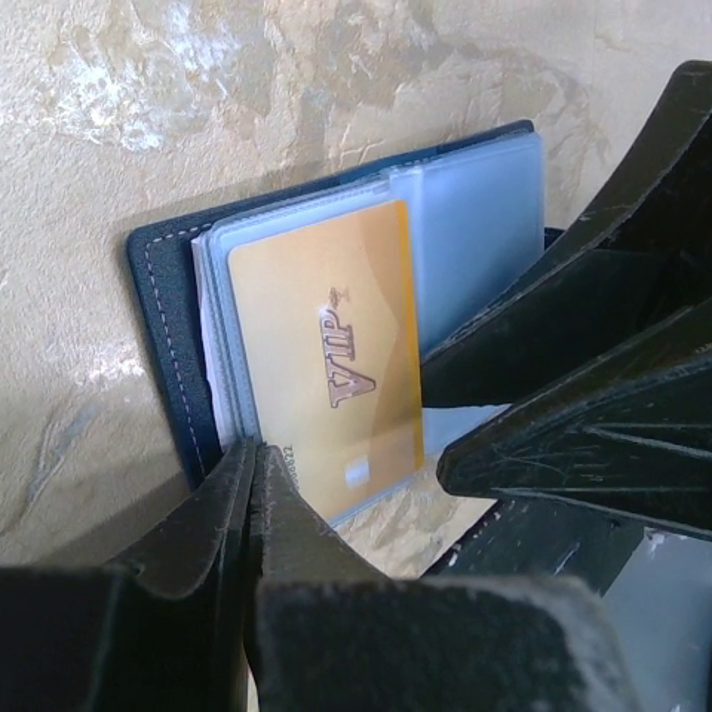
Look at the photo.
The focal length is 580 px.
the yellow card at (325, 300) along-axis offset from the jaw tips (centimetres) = 3
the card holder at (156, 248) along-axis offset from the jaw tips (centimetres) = 2
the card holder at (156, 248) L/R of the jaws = left
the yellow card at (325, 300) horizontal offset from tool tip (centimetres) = right 2
